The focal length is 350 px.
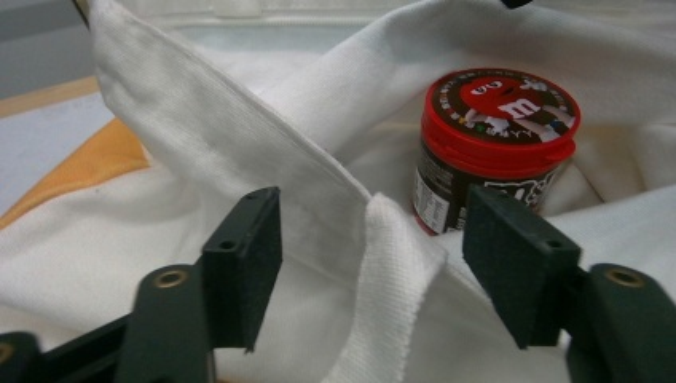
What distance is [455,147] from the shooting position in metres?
0.143

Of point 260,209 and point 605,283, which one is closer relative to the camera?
point 605,283

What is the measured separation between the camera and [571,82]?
6.82 inches

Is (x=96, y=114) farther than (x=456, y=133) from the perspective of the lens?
Yes

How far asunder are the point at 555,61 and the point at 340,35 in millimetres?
108

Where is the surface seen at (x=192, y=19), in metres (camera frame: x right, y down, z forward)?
(-0.078, -0.091, 0.182)

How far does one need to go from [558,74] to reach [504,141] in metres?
0.072

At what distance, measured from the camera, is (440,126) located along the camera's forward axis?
0.145 m

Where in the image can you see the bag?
(319,184)

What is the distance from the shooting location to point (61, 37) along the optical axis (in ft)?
3.466

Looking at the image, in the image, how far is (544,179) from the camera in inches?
5.71

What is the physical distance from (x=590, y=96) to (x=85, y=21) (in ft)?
4.480

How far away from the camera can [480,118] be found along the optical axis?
0.467 ft

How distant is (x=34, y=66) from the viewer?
41.88 inches

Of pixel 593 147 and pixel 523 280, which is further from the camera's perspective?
pixel 593 147

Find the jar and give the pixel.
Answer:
(493, 147)

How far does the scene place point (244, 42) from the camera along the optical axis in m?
0.186

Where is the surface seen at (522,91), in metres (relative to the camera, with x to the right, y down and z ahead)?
(0.081, -0.044, 0.152)

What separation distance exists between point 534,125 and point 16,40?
4.624 ft
